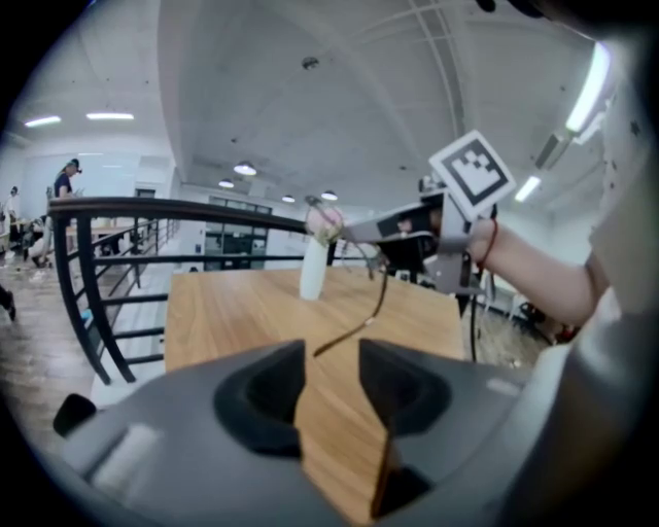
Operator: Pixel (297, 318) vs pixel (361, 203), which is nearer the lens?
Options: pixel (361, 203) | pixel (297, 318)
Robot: pixel (297, 318)
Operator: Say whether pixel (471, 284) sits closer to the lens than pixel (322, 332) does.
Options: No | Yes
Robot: Yes
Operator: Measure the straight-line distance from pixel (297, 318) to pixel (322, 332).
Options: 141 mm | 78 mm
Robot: 78 mm
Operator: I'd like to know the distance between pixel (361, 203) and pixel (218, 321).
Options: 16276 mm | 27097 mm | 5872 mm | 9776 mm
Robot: 5872 mm
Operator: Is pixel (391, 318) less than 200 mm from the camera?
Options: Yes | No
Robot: No
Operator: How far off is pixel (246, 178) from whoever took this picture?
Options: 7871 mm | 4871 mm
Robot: 4871 mm
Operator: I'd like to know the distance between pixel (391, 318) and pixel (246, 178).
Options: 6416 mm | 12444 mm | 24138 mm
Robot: 6416 mm
